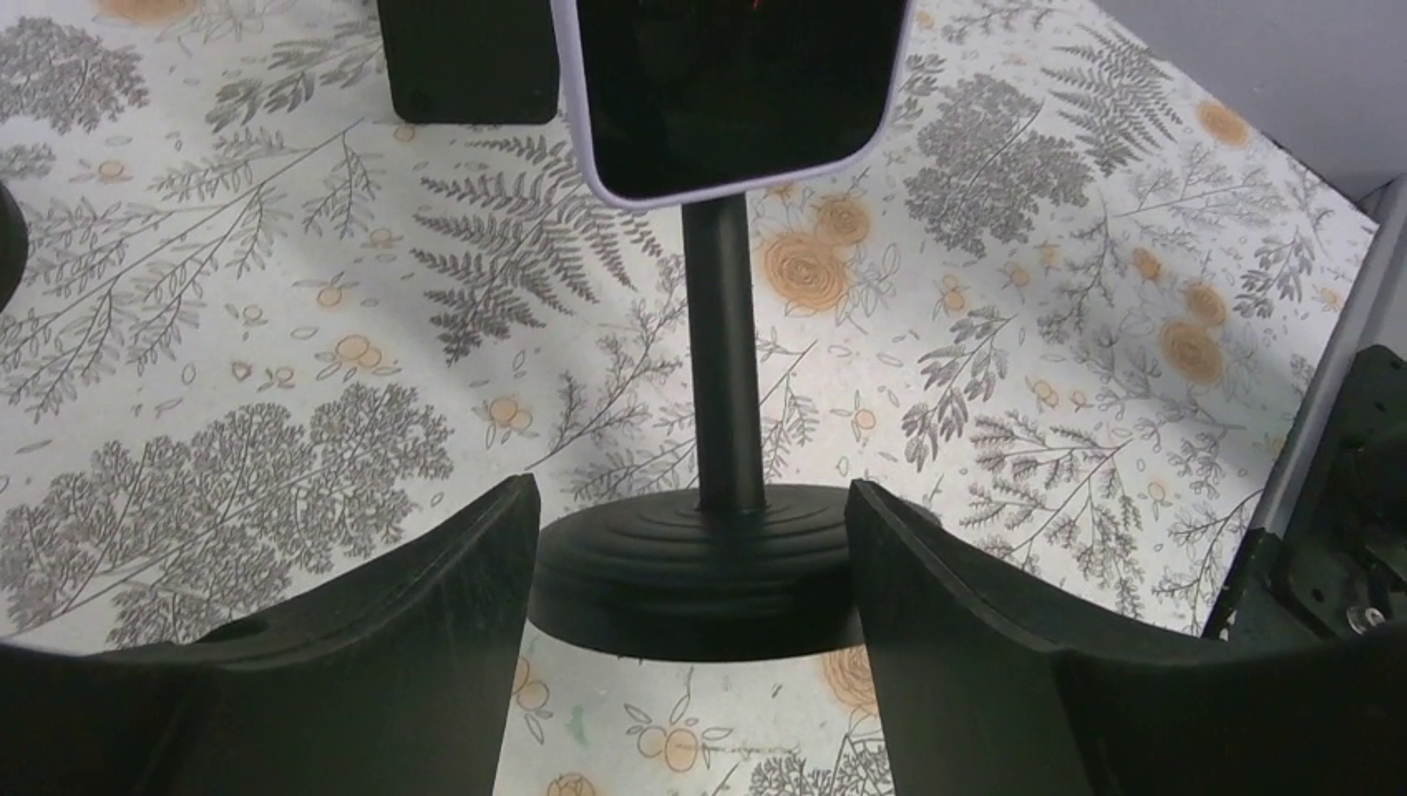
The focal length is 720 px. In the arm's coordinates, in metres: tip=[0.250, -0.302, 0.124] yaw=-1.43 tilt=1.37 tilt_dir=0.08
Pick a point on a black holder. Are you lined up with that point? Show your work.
Black holder: pixel (691, 572)
Going straight down, the gripper lands at: (674, 526)
Gap right in the picture ≈ 0.000 m
Gap up in the picture ≈ -0.015 m
Picture right, in the arm's axes = (cos(yaw), sin(yaw)) = (cos(-1.43), sin(-1.43)) = (0.140, -0.990)
Picture up, in the arm's axes = (-sin(yaw), cos(yaw)) = (0.990, 0.140)
Move = gap right × picture right + gap up × picture up = 0.000 × (0.140, -0.990) + (-0.015) × (0.990, 0.140) = (-0.015, -0.002) m
Target = tip + move = (0.250, -0.302) + (-0.015, -0.002) = (0.235, -0.304) m
Length of the move = √((-0.015)² + (-0.002)²) = 0.015 m
Lined up (within 0.02 m)? 0.015 < 0.02, so yes
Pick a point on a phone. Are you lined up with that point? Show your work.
Phone: pixel (730, 92)
Going straight down, the gripper lands at: (674, 526)
Gap right in the picture ≈ -0.004 m
Gap up in the picture ≈ 0.071 m
Picture right, in the arm's axes = (cos(yaw), sin(yaw)) = (cos(-1.43), sin(-1.43)) = (0.140, -0.990)
Picture up, in the arm's axes = (-sin(yaw), cos(yaw)) = (0.990, 0.140)
Move = gap right × picture right + gap up × picture up = -0.004 × (0.140, -0.990) + 0.071 × (0.990, 0.140) = (0.070, 0.014) m
Target = tip + move = (0.250, -0.302) + (0.070, 0.014) = (0.320, -0.288) m
Length of the move = √(0.070² + 0.014²) = 0.071 m
Lined up (within 0.02 m)? 0.071 ≥ 0.02, so no
